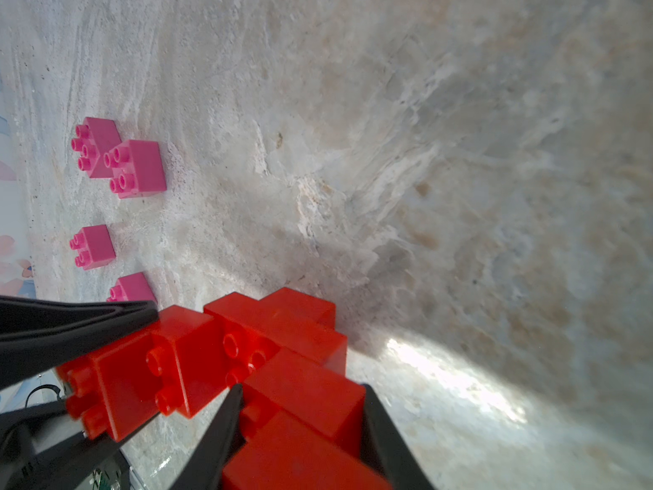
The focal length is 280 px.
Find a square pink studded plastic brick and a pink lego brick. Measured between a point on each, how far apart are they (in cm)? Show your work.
Square pink studded plastic brick: at (134, 159), depth ≈ 18.1 cm
Pink lego brick: at (92, 243), depth ≈ 25.7 cm
Difference across the image ≈ 9.9 cm
Depth difference = 25.7 - 18.1 = 7.6 cm
Straight-line distance = √(difference across the image² + depth difference²) = √(9.9² + 7.6²) = 12.5 cm
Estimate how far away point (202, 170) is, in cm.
17.1
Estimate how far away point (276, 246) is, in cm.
14.7
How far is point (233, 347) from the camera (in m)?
0.114
